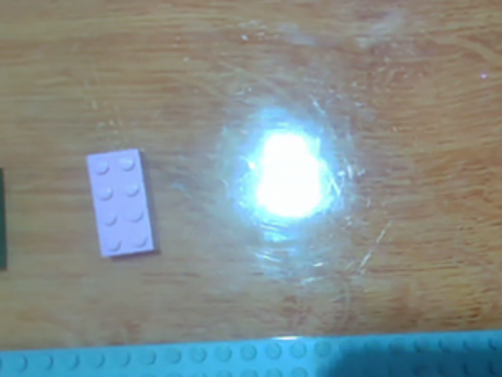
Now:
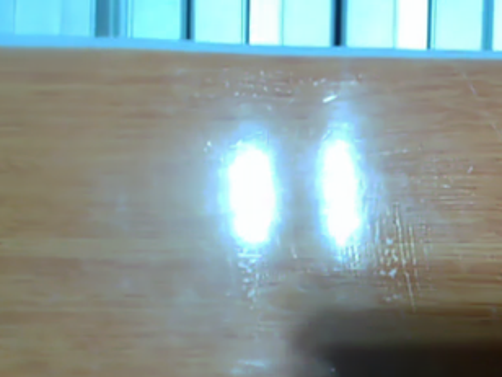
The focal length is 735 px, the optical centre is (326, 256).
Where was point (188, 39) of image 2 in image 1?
out of view
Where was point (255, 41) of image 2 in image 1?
out of view
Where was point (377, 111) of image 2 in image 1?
out of view
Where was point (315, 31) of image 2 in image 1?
out of view
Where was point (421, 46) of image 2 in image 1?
out of view
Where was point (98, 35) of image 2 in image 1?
out of view
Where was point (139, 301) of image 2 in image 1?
out of view
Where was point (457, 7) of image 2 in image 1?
out of view
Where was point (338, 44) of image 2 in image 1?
out of view
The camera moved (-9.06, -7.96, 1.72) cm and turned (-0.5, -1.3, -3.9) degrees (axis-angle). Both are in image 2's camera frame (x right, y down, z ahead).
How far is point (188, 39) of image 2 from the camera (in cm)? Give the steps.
Match in image 1: out of view, so can't triangulate
Depth by eye ≈ 22.6 cm
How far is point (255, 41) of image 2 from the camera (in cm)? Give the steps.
Match in image 1: out of view, so can't triangulate
Depth by eye ≈ 22.6 cm
